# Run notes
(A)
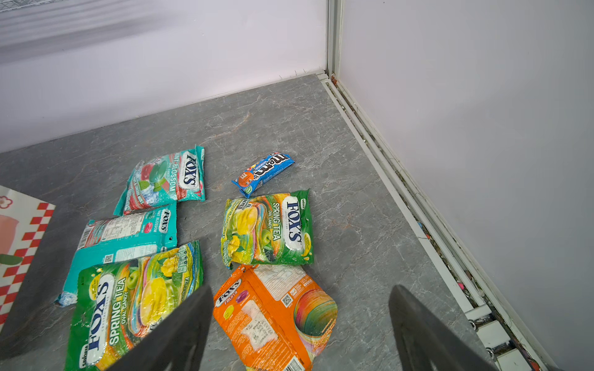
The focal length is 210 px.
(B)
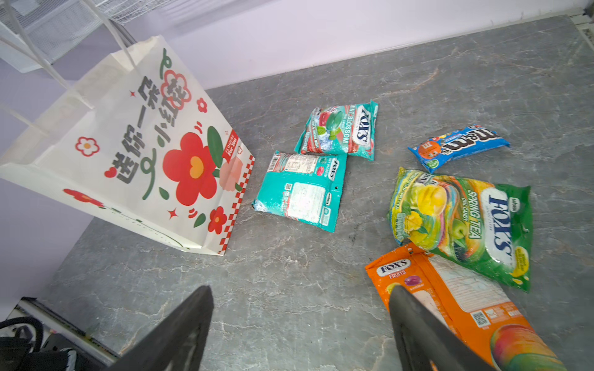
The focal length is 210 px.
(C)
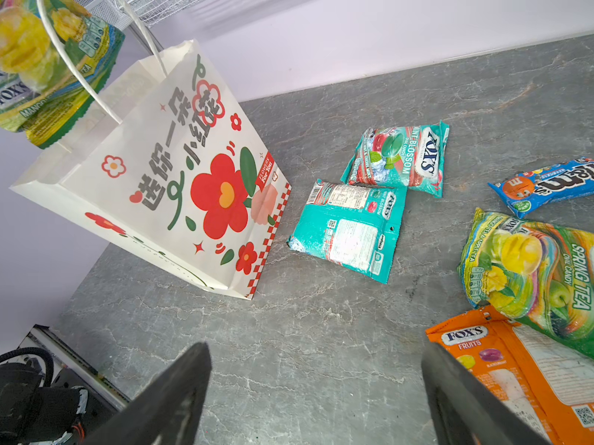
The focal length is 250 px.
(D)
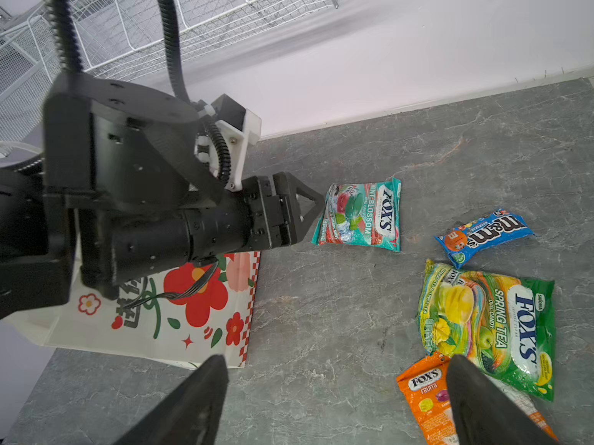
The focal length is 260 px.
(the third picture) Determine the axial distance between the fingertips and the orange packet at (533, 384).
~6.0 cm
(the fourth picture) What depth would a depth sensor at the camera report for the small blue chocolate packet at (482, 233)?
~36.9 cm
